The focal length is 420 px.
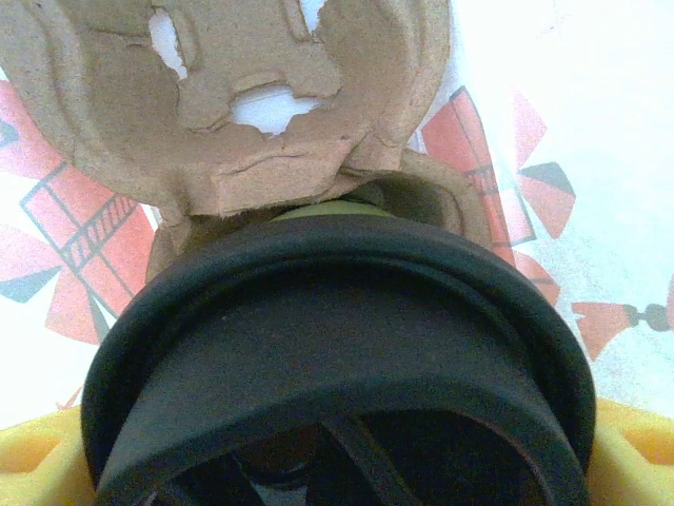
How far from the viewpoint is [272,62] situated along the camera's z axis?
0.116 m

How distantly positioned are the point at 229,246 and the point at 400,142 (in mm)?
59

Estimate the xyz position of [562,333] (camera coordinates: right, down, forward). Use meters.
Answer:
(0.036, 0.012, 0.064)

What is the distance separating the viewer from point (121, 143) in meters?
0.101

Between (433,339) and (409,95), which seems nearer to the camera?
(433,339)

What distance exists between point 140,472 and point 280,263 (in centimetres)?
3.3

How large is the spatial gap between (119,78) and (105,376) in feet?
0.241

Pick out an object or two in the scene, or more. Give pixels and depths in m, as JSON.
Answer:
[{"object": "brown pulp cup carrier", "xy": [241, 94], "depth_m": 0.118}, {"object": "takeout coffee", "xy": [337, 347], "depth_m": 0.053}]

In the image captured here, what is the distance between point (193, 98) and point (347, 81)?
1.69 inches

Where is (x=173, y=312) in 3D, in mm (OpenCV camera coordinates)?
(-25, 9, 65)

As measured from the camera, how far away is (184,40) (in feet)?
0.367

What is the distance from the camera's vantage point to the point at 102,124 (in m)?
0.098

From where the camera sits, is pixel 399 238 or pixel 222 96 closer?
pixel 399 238

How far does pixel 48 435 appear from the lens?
7.0cm

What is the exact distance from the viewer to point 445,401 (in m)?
0.051

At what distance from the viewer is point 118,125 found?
0.101 meters

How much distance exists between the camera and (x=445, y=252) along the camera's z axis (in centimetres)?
6.2
